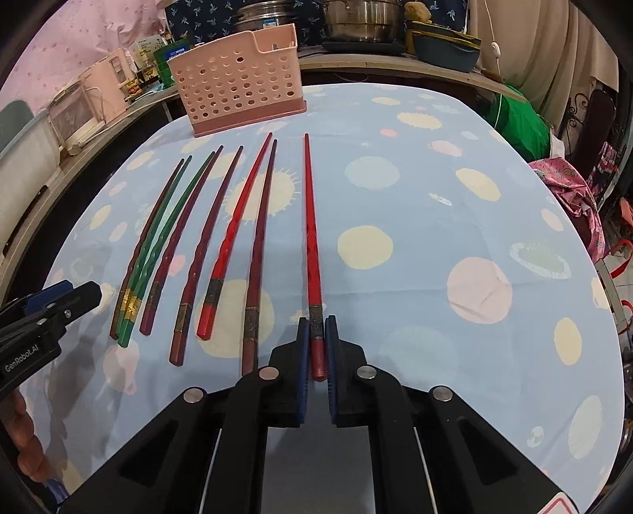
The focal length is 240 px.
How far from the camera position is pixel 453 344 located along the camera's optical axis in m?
0.111

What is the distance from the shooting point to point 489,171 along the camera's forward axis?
7.63 inches

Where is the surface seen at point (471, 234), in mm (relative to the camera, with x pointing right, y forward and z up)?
(110, 150, 23)

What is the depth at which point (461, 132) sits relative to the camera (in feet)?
0.808

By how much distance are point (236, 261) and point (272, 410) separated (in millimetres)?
112

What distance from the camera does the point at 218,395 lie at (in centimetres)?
7.0

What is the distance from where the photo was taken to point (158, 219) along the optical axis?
20.1 cm

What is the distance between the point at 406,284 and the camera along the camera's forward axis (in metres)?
0.135

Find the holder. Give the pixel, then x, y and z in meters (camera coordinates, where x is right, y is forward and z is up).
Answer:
[241,87], at (-0.106, 0.261, 0.247)

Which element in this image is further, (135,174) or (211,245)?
(135,174)

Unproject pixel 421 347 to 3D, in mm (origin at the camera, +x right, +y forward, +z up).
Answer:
(53, 113, -42)

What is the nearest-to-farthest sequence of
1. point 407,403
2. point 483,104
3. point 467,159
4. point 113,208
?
1. point 407,403
2. point 467,159
3. point 113,208
4. point 483,104

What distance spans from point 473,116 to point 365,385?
438mm

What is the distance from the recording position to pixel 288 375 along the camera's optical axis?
0.080 meters

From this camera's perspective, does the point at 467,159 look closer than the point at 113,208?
Yes

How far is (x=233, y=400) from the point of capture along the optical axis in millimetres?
63

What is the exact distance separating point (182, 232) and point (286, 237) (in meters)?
0.096

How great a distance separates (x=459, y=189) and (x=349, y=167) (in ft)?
0.324
